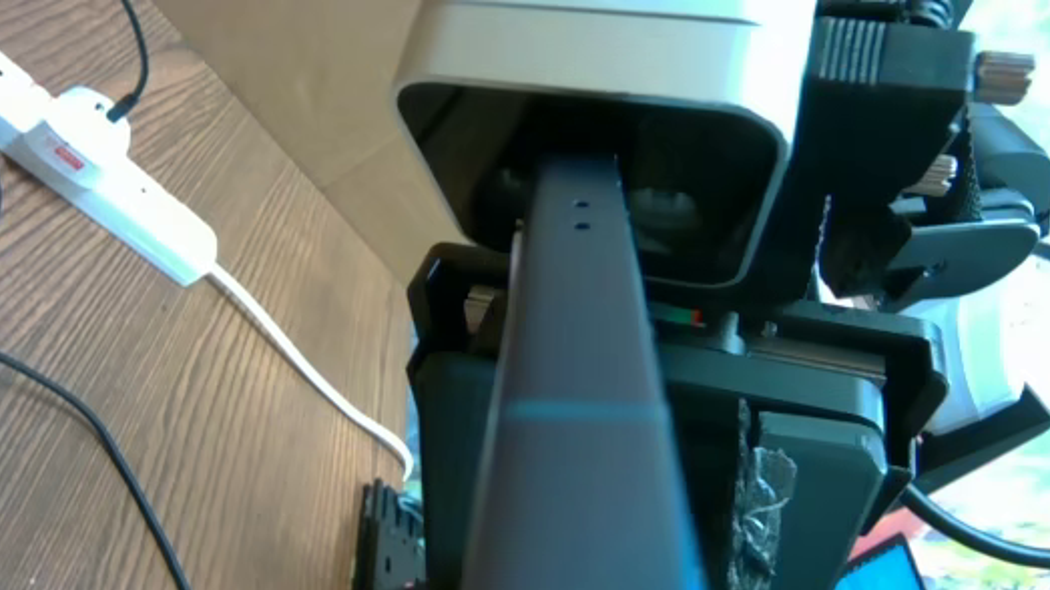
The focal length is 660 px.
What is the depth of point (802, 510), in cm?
10.2
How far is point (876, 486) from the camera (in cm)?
10.0
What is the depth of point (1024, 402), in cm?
34.0
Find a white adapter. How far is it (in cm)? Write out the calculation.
Pixel: (51, 131)
Edge pixels: (52, 187), (105, 116)
Apparent size = sqrt((105 - 52)**2 + (187 - 116)**2) = 89 px
Real size ~ 6.2 cm
Distance = focal length * real size / apparent size = 660 * 6.2 / 89 = 46.0 cm
